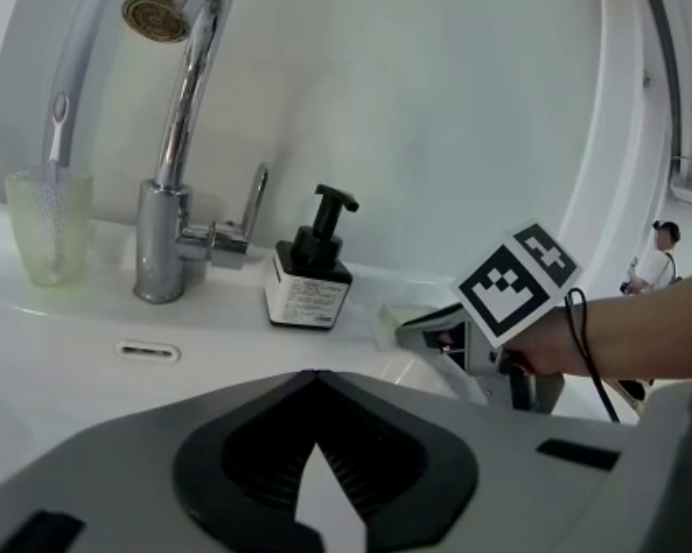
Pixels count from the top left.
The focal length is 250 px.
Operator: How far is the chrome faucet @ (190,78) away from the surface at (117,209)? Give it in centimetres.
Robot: 30.6
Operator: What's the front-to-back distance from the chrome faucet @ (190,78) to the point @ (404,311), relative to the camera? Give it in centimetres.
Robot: 26.2
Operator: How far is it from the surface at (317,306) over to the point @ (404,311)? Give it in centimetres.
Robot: 19.1
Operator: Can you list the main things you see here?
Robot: Faucet, cup, toothbrush, pump bottle, sink, grippers, patterned marker, arm, person
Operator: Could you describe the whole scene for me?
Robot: This is a wide, distorted view over a white bathroom sink, with a chrome fixture, a pale cup and a dark pump bottle along its back edge. On the right, a hand holds a device with black-and-white square markers on it. Part of a grey and black gripper fills the foreground, and a person in a cap is visible in the background at the far right.
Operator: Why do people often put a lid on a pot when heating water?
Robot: A lid traps heat and steam, so the water comes to a boil faster.
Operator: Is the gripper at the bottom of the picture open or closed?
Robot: I can't tell for sure, because its fingertips aren't clearly visible in this view.
